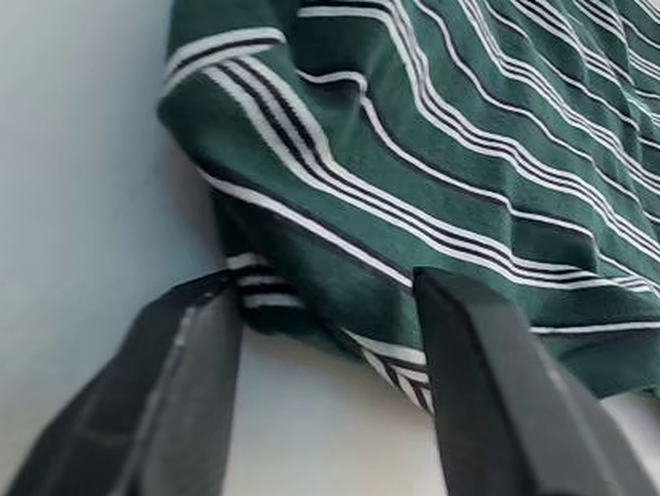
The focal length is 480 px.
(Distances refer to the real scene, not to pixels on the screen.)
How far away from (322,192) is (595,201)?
0.147 metres

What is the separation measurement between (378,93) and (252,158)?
0.044 metres

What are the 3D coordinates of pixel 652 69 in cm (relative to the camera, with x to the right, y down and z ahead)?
(18.7, -10.3, 29.2)

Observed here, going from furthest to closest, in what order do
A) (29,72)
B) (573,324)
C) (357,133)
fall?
(573,324) > (357,133) > (29,72)

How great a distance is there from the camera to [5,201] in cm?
8.4

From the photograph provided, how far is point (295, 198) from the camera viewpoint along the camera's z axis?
99 millimetres

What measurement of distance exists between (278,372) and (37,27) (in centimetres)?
8.2

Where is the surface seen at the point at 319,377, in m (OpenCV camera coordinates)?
(-0.002, 0.028, 0.104)

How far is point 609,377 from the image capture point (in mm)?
165

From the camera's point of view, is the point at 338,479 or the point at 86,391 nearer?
the point at 86,391

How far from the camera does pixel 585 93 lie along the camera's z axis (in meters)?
0.232

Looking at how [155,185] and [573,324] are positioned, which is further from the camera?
[573,324]

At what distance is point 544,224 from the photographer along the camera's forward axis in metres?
0.173

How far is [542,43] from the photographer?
22.0 cm

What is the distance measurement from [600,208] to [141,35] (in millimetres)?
184

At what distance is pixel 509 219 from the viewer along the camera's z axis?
0.160 metres

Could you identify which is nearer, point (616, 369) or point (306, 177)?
point (306, 177)

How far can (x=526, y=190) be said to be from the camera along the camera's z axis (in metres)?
0.172

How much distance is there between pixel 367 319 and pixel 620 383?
115 millimetres

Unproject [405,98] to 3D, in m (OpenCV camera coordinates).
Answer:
(0.021, -0.041, 0.136)

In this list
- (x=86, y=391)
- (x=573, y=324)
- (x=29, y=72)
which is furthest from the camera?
(x=573, y=324)

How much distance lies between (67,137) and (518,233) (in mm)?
136

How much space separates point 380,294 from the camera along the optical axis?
10.5 cm
